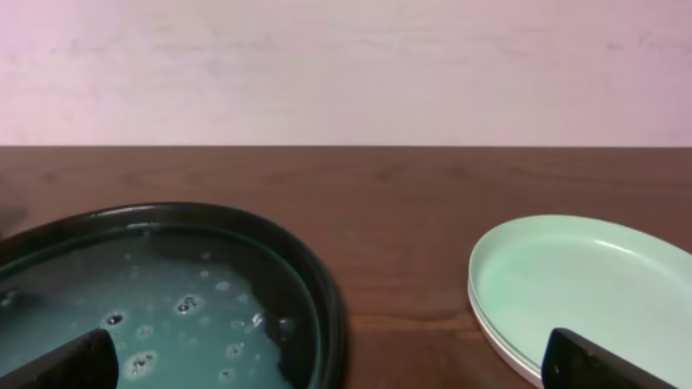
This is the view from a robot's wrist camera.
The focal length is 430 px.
the spot at pixel column 119, row 304 z-depth (cm) ... 33.7
camera depth of the spot at pixel column 664, row 229 (cm) ... 43.1
closest between the spot at pixel column 118, row 325 and the spot at pixel column 143, row 209 ... spot at pixel column 118, row 325
depth reading for the spot at pixel column 483, row 29 (cm) ... 54.1
lens-to-spot at pixel column 30, row 333 distance (cm) ... 31.0
the spot at pixel column 30, row 333 / the spot at pixel column 483, row 29 distance (cm) ... 55.9
the spot at pixel column 190, row 175 range from camera (cm) ... 54.6
